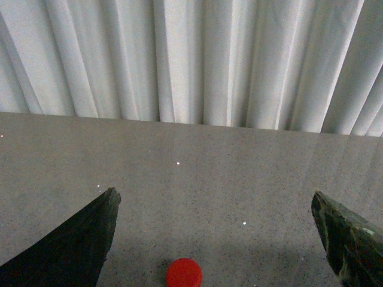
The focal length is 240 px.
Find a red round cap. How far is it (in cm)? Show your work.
Location: (185, 272)
Opposite edges: (165, 272), (202, 272)
Apparent size = 202 − 165 = 37 px
Real size ≈ 3.8 cm
Depth = focal length × real size ÷ apparent size = 240 × 3.8 ÷ 37 = 24.6 cm
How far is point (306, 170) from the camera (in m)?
0.521
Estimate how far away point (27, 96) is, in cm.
72.2
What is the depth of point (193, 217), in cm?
40.6
